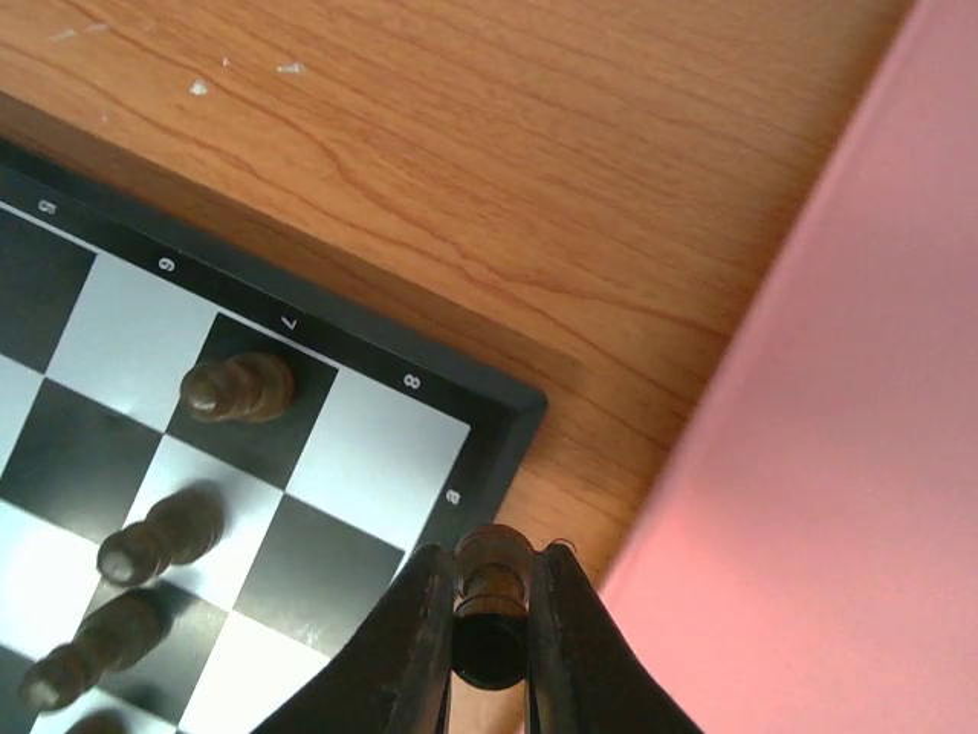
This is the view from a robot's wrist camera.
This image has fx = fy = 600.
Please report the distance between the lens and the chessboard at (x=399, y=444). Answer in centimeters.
13.8 cm, roughly.
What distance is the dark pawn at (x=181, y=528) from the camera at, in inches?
Roughly 5.0 in from the viewpoint.
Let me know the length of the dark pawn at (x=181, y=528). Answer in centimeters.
Roughly 2.8 cm at its longest.
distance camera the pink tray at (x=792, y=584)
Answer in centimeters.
It's roughly 15.0 cm from the lens.
